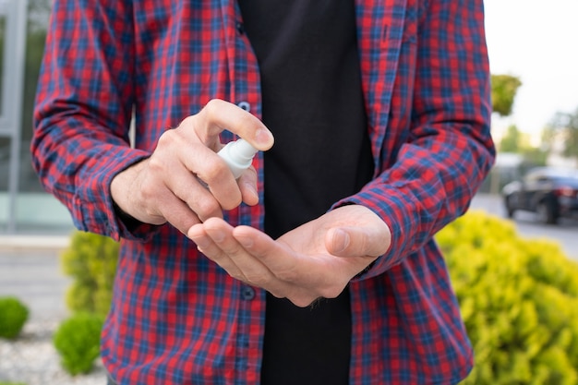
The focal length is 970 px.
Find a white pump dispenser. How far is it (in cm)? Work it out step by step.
Position in the image: (238, 156)
Opposite edges: (234, 177), (243, 139)
Span in the image = √((243 - 234)² + (177 - 139)²) = 39 px
True span ≈ 3.4 cm
Depth = focal length × true span / span in the image = 970 × 3.4 / 39 = 84.6 cm
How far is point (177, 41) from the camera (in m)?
1.089
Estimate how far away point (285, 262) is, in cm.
84.1
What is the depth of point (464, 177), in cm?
109.5
